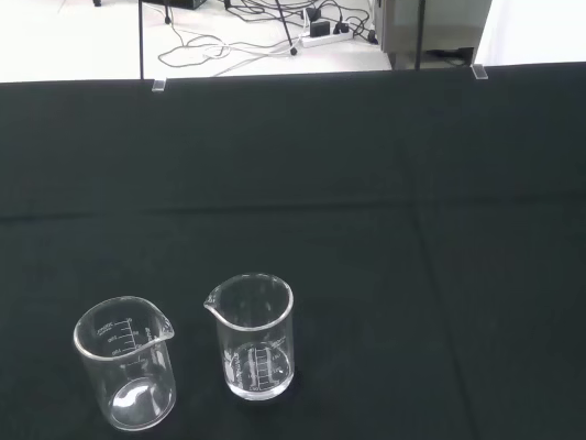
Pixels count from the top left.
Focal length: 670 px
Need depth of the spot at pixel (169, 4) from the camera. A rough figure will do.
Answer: 112in
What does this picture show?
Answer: Two clear glass beakers stand on a dark cloth-covered surface, with tangled cables on a pale floor behind it.
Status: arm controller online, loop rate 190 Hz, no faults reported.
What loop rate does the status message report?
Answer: 190 Hz
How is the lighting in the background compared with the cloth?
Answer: Much brighter, partly washed out
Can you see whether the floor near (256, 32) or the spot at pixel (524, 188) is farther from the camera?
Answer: the floor near (256, 32)
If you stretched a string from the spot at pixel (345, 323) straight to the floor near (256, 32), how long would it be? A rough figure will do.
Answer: 86in
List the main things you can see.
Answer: Glass beakers, dark cloth, cables, power strip, pale floor
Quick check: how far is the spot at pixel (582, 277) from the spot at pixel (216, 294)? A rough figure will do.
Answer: 15in
